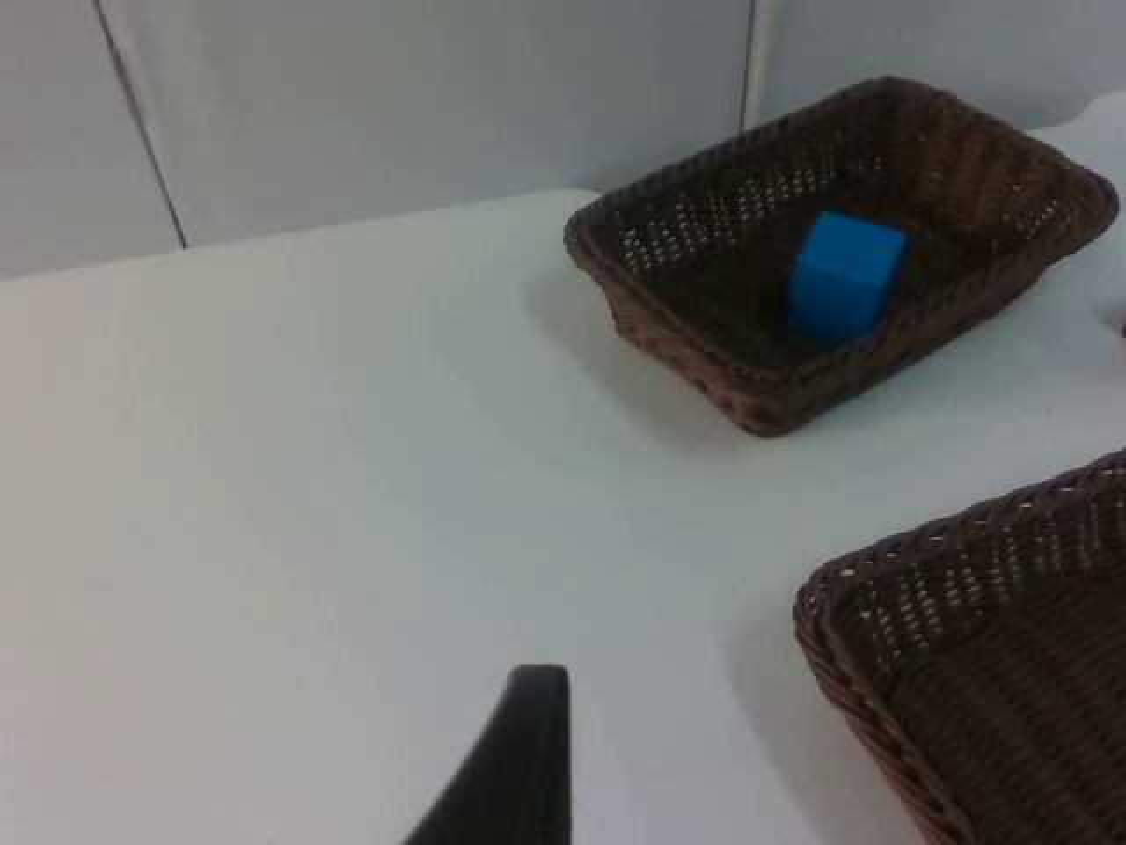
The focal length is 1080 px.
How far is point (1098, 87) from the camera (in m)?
0.831
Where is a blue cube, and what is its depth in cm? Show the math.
Position in the image: (850, 256)
Endpoints: (822, 338), (861, 221)
Size in the image = sqrt((861 - 822)**2 + (338 - 221)**2) = 123 px
Real size ~ 6.9 cm
Depth = focal length * real size / size in the image = 1080 * 6.9 / 123 = 60.6 cm
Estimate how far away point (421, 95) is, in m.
0.696
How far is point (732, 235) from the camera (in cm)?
69.3
